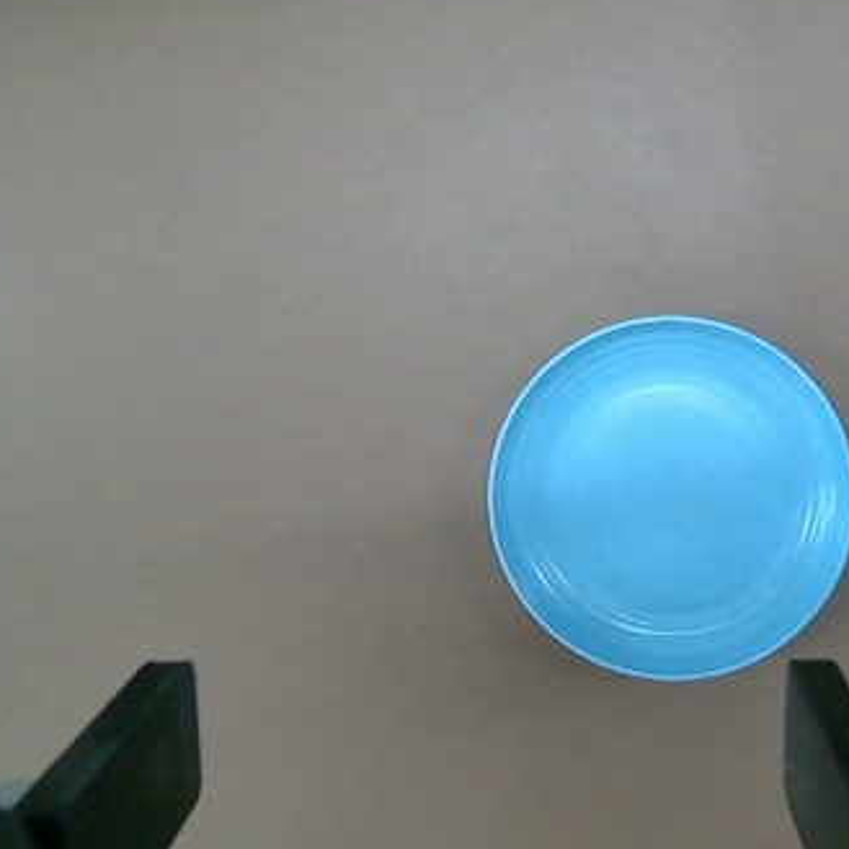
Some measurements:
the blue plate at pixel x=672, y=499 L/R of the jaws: right
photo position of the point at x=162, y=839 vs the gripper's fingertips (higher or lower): lower
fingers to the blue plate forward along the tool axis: 38.6 cm
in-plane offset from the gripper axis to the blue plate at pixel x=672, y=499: 7.3 cm to the right, 7.9 cm down
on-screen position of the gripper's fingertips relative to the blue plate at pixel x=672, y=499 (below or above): below
